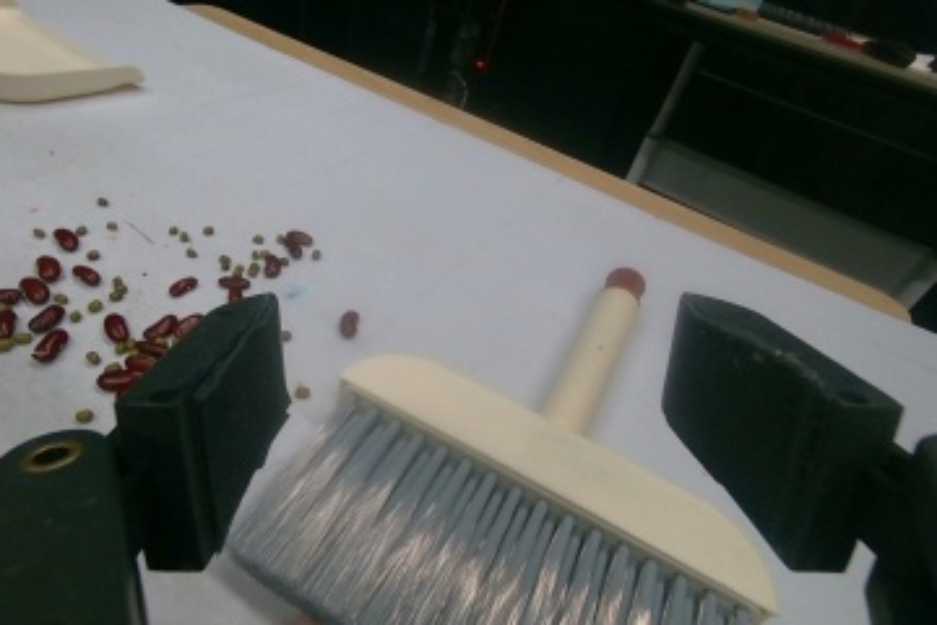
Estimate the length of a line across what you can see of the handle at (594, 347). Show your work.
Physical size ≈ 2.1 cm
Endpoints: (578, 339), (618, 359)
Apparent size = √((618 − 578)² + (359 − 339)²) = 45 px
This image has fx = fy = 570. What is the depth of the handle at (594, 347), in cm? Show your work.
Distance from the camera = focal length × physical size / apparent size = 570 × 2.1 / 45 = 26.6 cm
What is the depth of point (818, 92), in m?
1.384
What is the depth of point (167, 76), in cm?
44.3
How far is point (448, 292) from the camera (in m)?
0.300
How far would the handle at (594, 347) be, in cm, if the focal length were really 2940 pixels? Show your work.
Distance from the camera = focal length × physical size / apparent size = 2940 × 2.1 / 45 = 137.2 cm
